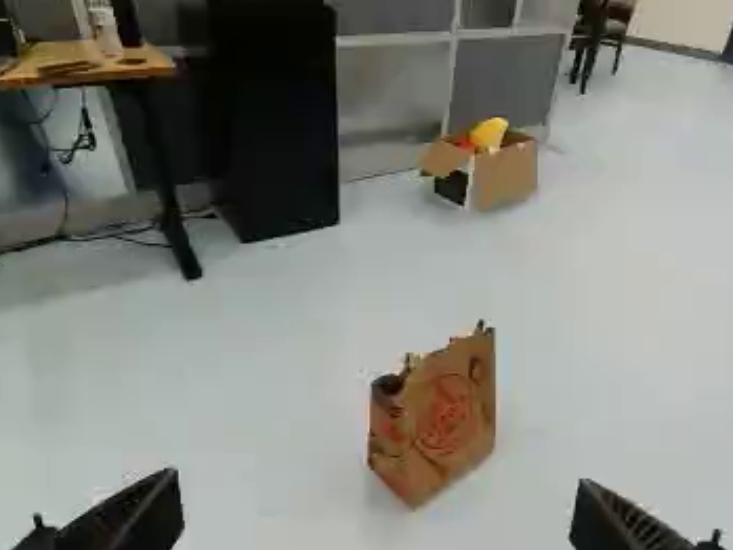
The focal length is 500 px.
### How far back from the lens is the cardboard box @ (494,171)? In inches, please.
95.9 inches

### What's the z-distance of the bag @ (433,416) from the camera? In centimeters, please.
105.9 centimeters

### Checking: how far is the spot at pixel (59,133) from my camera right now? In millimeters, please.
2056 millimeters

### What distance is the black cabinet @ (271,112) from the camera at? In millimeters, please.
1986 millimeters

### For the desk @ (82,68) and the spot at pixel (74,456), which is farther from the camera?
The desk @ (82,68)

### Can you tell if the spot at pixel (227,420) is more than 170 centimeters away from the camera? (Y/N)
N

